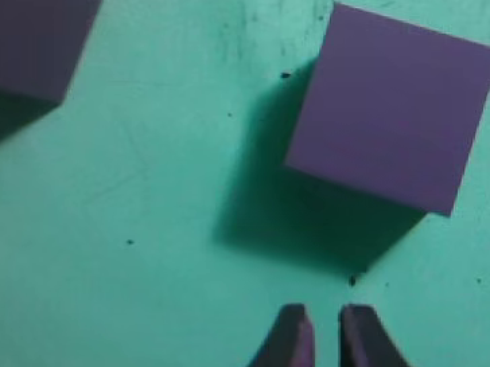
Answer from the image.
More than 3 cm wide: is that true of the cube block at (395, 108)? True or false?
true
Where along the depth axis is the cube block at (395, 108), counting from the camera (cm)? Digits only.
21.1
